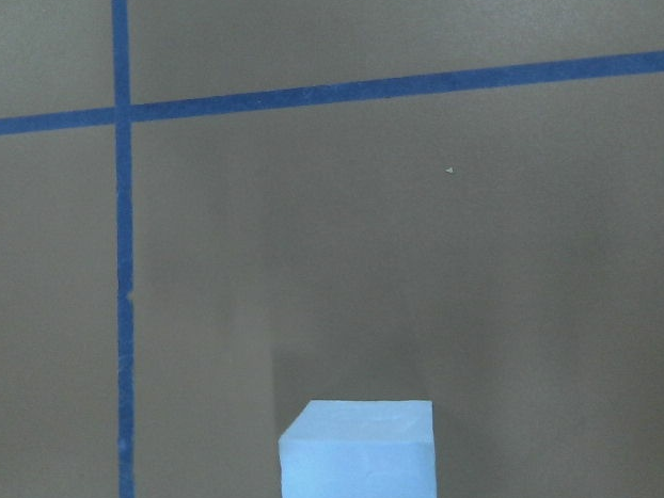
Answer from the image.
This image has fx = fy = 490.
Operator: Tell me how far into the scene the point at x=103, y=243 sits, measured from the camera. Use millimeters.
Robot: Approximately 275 mm.
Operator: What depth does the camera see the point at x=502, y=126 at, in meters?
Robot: Approximately 0.244 m.
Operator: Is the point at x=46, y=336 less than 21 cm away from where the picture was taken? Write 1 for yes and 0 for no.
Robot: 0
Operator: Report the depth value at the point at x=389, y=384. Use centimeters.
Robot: Approximately 24.8 cm.
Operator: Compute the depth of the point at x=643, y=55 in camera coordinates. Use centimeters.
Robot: Approximately 23.5 cm.
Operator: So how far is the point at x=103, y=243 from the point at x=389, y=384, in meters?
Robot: Approximately 0.174 m.
